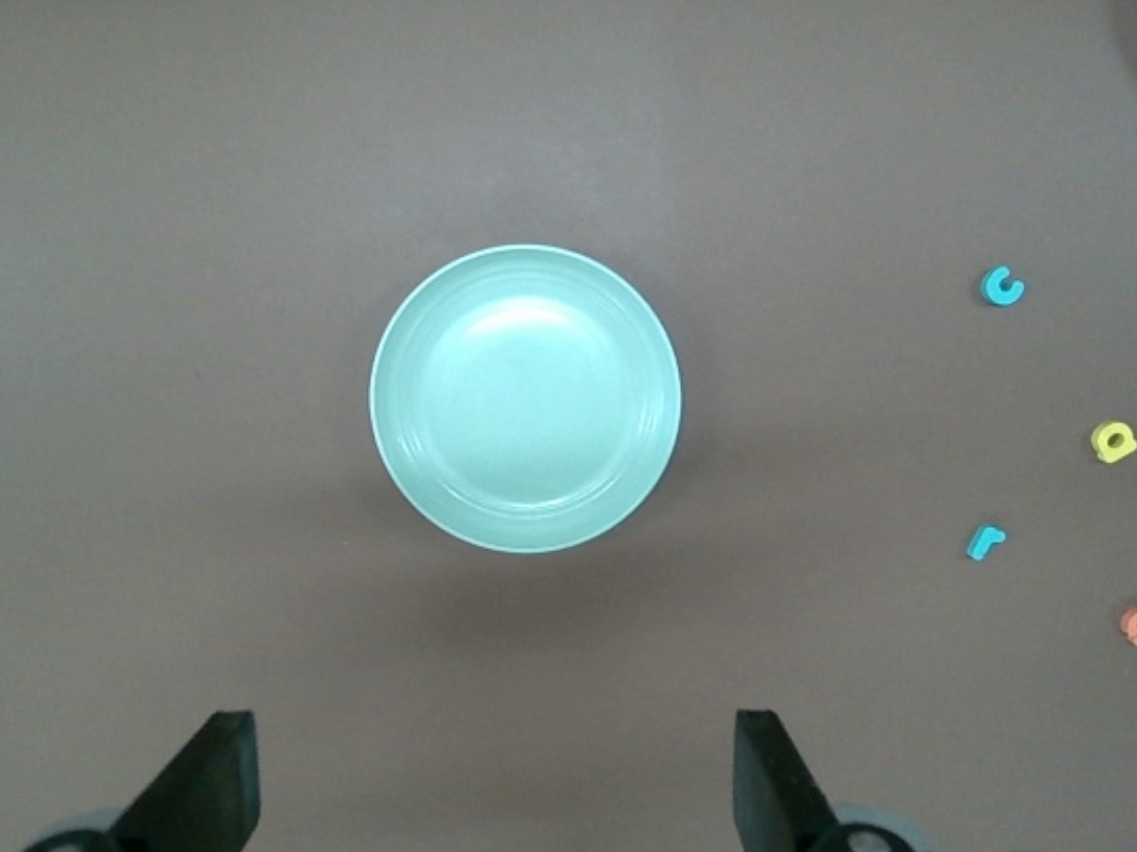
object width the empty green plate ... 19.8 cm
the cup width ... cup not visible
